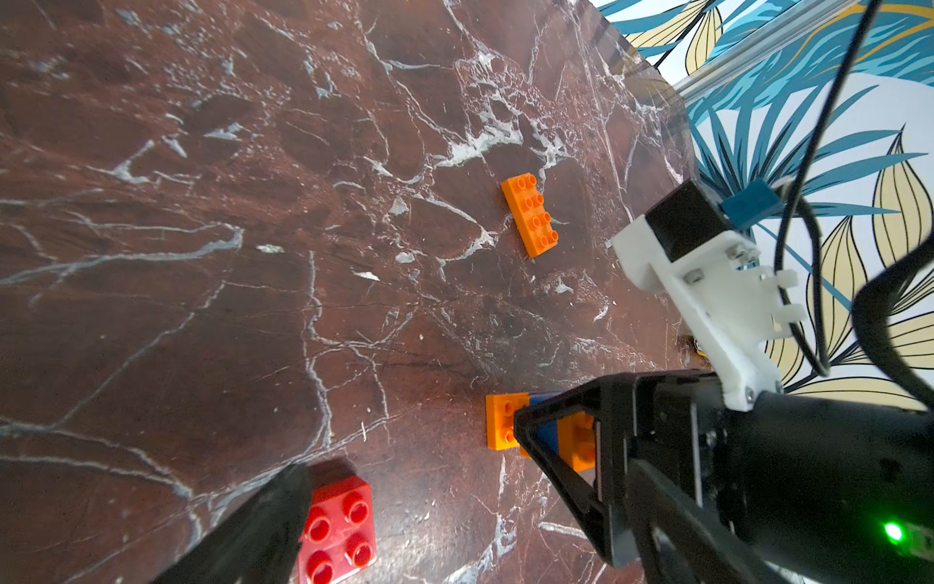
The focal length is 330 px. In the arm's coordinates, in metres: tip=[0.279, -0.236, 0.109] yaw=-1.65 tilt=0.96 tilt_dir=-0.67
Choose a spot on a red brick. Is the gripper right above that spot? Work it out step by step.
Red brick: at (339, 526)
Going straight down, the gripper lands at: (349, 440)
Error right in the picture ≈ -0.008 m
Error up in the picture ≈ -0.030 m
Picture right, in the arm's axes = (cos(yaw), sin(yaw)) = (cos(-1.65), sin(-1.65)) = (-0.079, -0.997)
Picture up, in the arm's axes = (-sin(yaw), cos(yaw)) = (0.997, -0.079)
Move = error right × picture right + error up × picture up = -0.008 × (-0.079, -0.997) + (-0.030) × (0.997, -0.079) = (-0.029, 0.010) m
Target = tip + move = (0.279, -0.236) + (-0.029, 0.010) = (0.250, -0.226) m
Distance to move = √((-0.029)² + 0.010²) = 0.031 m
Lined up (within 0.02 m)? 0.031 ≥ 0.02, so no
